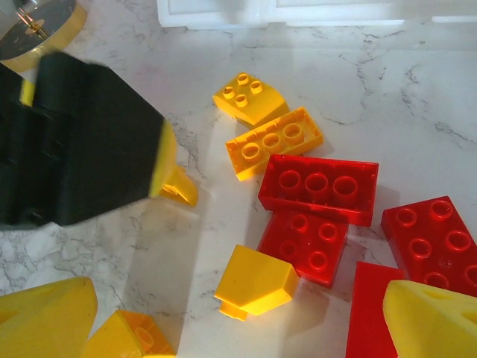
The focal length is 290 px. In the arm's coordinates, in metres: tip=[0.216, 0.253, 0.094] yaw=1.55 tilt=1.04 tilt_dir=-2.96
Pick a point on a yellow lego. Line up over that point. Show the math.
Yellow lego: pixel (258, 283)
Where the gripper would land: (287, 326)
Error right in the image ~ -0.007 m
Error up in the image ~ 0.016 m
Image right, in the arm's axes = (cos(yaw), sin(yaw)) = (cos(1.55), sin(1.55)) = (0.021, 1.000)
Image up, in the arm's axes = (-sin(yaw), cos(yaw)) = (-1.000, 0.021)
Move = error right * image right + error up * image up = -0.007 * (0.021, 1.000) + 0.016 * (-1.000, 0.021) = (-0.016, -0.007) m
Goal = tip + move = (0.216, 0.253) + (-0.016, -0.007) = (0.200, 0.246) m
Distance to move = sqrt((-0.016)**2 + (-0.007)**2) = 0.017 m
Already lined up (within 0.02 m)? 0.017 < 0.02, so yes
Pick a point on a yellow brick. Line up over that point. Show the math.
Yellow brick: pixel (292, 134)
Where the gripper would land: (287, 326)
Error right in the image ~ 0.015 m
Error up in the image ~ 0.123 m
Image right, in the arm's axes = (cos(yaw), sin(yaw)) = (cos(1.55), sin(1.55)) = (0.021, 1.000)
Image up, in the arm's axes = (-sin(yaw), cos(yaw)) = (-1.000, 0.021)
Move = error right * image right + error up * image up = 0.015 * (0.021, 1.000) + 0.123 * (-1.000, 0.021) = (-0.123, 0.018) m
Goal = tip + move = (0.216, 0.253) + (-0.123, 0.018) = (0.093, 0.271) m
Distance to move = sqrt((-0.123)**2 + 0.018**2) = 0.124 m
Already lined up (within 0.02 m)? 0.124 >= 0.02, so no
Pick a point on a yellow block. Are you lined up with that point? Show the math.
Yellow block: pixel (246, 98)
Where the gripper would land: (287, 326)
Error right in the image ~ -0.014 m
Error up in the image ~ 0.152 m
Image right, in the arm's axes = (cos(yaw), sin(yaw)) = (cos(1.55), sin(1.55)) = (0.021, 1.000)
Image up, in the arm's axes = (-sin(yaw), cos(yaw)) = (-1.000, 0.021)
Move = error right * image right + error up * image up = -0.014 * (0.021, 1.000) + 0.152 * (-1.000, 0.021) = (-0.152, -0.011) m
Goal = tip + move = (0.216, 0.253) + (-0.152, -0.011) = (0.064, 0.242) m
Distance to move = sqrt((-0.152)**2 + (-0.011)**2) = 0.152 m
Lined up (within 0.02 m)? 0.152 >= 0.02, so no
